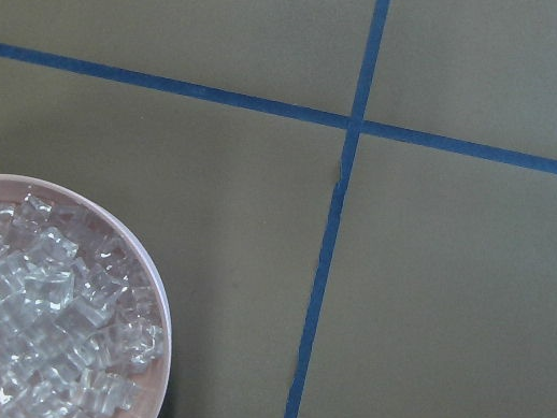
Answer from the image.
estimated depth of pixel (8, 193) - 31.8 centimeters
pixel (415, 369) depth (from camera) - 38.6 centimeters
pixel (368, 325) depth from viewpoint - 38.4 centimeters
line length pixel (518, 263) to pixel (23, 59) - 40.7 centimeters
camera-nearest of pixel (405, 213) and pixel (53, 348) - pixel (53, 348)
